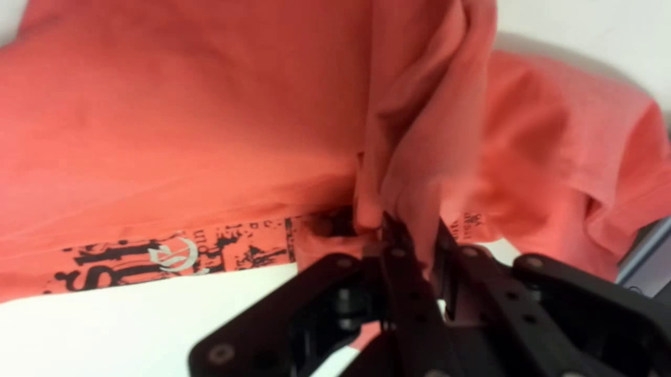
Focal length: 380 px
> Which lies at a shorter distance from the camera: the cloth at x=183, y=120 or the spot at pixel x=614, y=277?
the cloth at x=183, y=120
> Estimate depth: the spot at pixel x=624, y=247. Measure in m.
0.246 metres
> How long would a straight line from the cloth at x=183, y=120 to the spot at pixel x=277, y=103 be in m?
0.039 metres
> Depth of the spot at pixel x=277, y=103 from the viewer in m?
0.169 metres
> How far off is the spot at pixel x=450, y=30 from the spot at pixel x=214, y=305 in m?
0.219 metres
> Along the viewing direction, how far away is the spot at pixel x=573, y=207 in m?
0.197 metres
